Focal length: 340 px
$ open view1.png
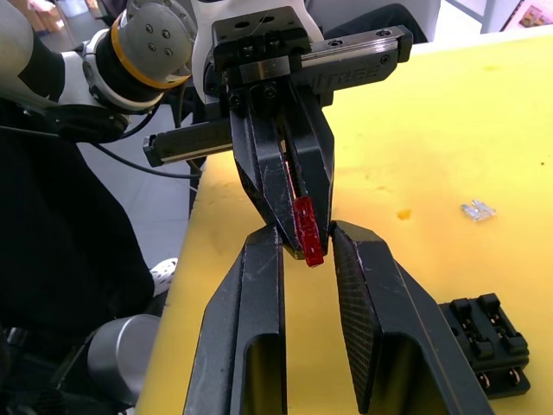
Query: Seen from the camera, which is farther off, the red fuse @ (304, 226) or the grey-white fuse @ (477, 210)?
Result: The grey-white fuse.
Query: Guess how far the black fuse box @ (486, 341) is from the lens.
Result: 6.3 inches.
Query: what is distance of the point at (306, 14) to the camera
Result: 6.0 inches.
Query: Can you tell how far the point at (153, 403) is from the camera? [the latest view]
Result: 7.5 inches.
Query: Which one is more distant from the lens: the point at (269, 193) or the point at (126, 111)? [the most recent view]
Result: The point at (126, 111).
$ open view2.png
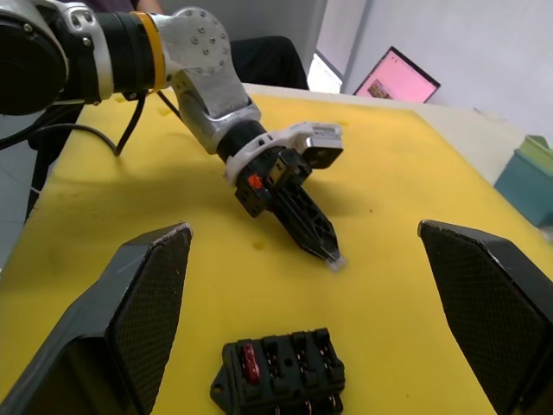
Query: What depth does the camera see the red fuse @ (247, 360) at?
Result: 7.0 inches.
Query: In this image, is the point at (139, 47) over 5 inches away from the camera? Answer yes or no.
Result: Yes.
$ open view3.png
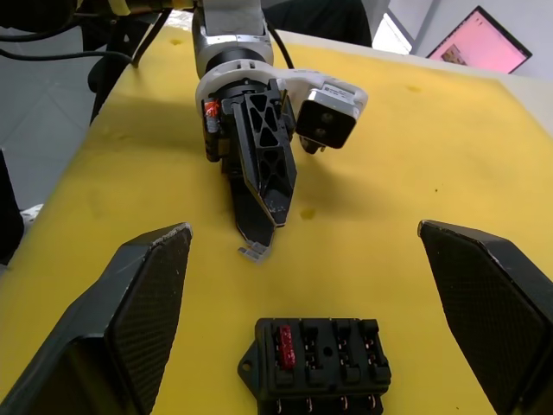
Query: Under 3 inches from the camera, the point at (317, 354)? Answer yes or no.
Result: No.
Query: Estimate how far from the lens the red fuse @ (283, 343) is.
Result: 6.2 inches.
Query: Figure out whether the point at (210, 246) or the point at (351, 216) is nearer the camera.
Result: The point at (210, 246).
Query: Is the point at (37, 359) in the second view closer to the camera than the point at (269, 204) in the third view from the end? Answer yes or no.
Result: Yes.
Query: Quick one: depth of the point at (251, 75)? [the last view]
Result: 8.7 inches.
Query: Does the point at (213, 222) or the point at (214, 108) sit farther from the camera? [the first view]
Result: The point at (213, 222).
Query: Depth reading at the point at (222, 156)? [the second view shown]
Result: 11.7 inches.
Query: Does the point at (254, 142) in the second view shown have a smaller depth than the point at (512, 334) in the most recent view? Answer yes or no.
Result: No.
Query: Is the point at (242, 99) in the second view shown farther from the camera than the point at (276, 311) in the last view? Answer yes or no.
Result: Yes.
